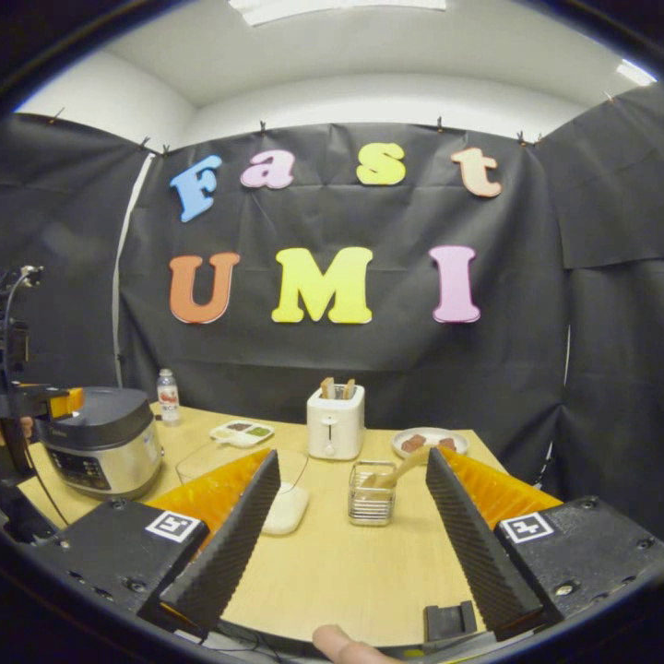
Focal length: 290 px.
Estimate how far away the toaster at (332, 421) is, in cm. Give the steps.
True size ≈ 13.0 cm
Edges: (307, 421), (363, 421)
Size in the image = 363 - 307 = 56 px
Distance from the camera = focal length * true size / size in the image = 290 * 13.0 / 56 = 67.3 cm
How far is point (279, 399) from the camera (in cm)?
98.0
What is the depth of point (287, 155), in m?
0.98
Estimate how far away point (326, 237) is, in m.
1.00
